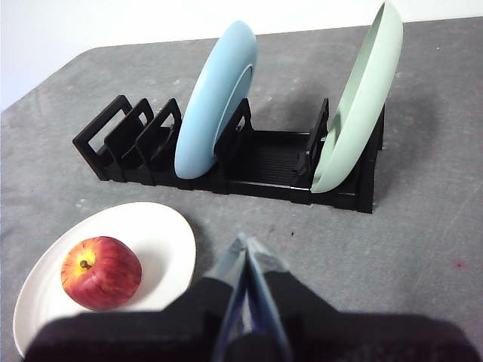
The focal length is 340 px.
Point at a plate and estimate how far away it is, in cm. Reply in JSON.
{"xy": [223, 82], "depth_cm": 33.0}
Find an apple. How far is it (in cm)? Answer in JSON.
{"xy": [101, 271], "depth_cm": 31.7}
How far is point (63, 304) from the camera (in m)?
0.374
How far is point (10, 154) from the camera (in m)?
0.656
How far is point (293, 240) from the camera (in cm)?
37.3
